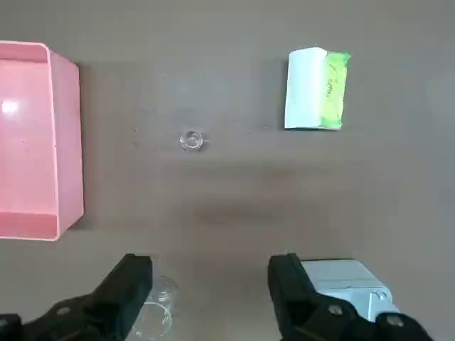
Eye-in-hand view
Say the depth of the green tissue pack. (Unit: millimeters)
Answer: About 456 millimetres
what depth is the pink rectangular plastic tray at
(Unit: millimeters)
Answer: About 482 millimetres
How wide is the green tissue pack where the fingers would close on it? (Unit: millimeters)
Answer: About 103 millimetres
Compute the depth of the desk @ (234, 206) in camera coordinates. (Unit: millimeters)
Answer: About 567 millimetres
